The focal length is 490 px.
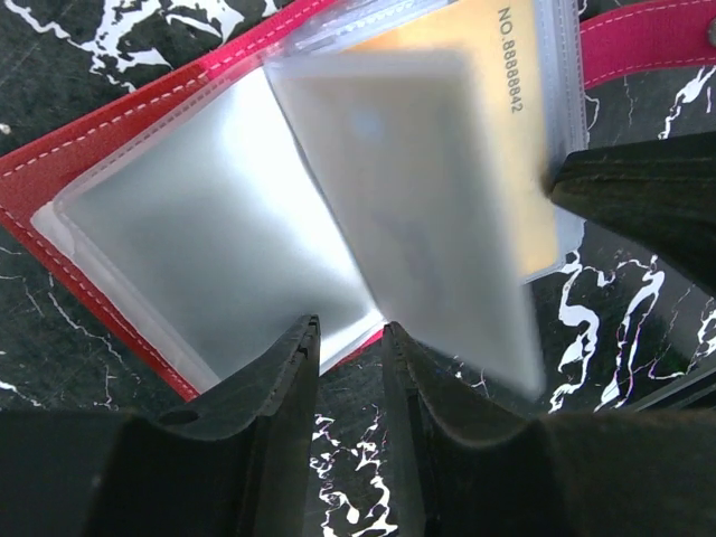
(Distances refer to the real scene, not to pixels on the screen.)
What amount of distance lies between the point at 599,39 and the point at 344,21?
8.9cm

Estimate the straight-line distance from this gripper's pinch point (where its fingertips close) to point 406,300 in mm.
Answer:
23

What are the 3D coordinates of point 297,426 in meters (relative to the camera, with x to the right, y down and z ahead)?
(-0.013, 0.033, 0.100)

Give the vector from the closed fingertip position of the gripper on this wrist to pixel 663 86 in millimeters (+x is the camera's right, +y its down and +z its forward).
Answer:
(115, -86, 27)

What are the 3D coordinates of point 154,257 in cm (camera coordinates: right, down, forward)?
(-5.3, -0.3, 12.6)

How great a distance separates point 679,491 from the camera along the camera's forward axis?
0.031 m

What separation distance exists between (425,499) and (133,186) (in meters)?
0.096

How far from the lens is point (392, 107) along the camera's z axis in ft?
0.383

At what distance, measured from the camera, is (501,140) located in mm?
125

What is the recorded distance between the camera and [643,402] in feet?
1.003

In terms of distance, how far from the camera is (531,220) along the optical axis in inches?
5.54

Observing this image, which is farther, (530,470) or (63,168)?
(63,168)

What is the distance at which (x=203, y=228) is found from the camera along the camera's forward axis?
0.410ft

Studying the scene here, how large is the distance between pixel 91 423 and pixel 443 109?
0.106m

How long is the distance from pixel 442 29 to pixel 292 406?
3.37 inches

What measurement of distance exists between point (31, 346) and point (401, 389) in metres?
0.111

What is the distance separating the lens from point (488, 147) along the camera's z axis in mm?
125

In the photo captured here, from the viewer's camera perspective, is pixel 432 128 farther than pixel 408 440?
Yes

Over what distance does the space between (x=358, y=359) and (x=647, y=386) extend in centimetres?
21.3

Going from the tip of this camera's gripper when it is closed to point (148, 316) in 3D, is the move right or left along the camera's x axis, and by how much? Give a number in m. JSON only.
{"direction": "left", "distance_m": 0.056}

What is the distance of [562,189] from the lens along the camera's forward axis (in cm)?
12.8

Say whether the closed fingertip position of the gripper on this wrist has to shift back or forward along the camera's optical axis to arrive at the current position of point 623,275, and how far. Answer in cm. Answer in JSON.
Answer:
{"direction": "forward", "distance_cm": 7.8}

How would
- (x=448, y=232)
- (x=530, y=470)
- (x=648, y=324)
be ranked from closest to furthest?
(x=530, y=470) < (x=448, y=232) < (x=648, y=324)

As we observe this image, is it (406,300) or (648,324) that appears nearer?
(406,300)

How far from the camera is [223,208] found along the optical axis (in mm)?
124

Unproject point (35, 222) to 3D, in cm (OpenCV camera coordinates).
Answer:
(-7.7, -1.1, 11.4)

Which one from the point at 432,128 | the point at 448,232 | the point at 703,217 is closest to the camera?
the point at 703,217
